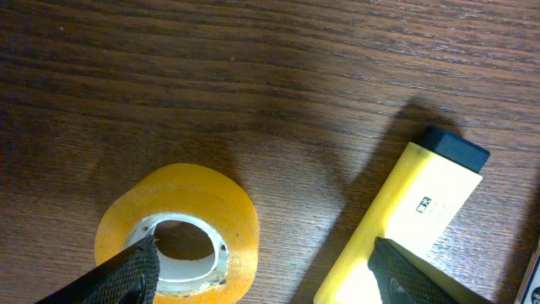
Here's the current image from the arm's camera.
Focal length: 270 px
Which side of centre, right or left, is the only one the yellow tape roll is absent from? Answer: right
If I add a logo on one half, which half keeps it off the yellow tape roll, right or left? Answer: right
